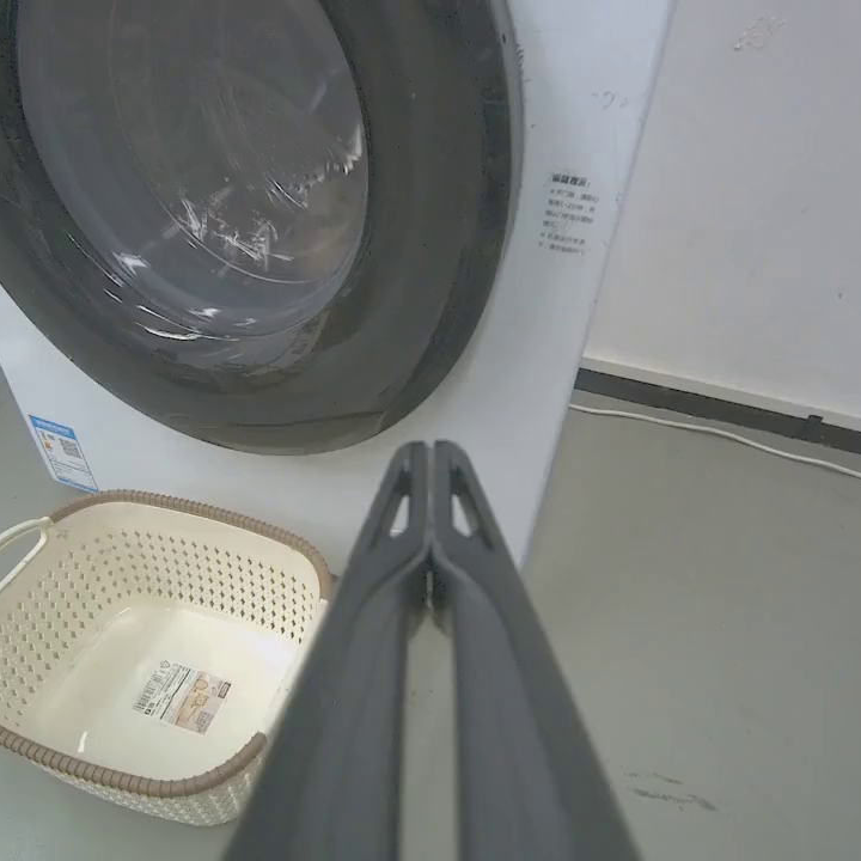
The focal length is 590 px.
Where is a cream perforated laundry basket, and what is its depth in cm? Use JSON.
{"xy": [117, 661], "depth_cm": 60.0}
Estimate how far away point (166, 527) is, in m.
0.597
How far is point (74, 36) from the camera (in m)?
0.415
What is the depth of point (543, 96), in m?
0.321
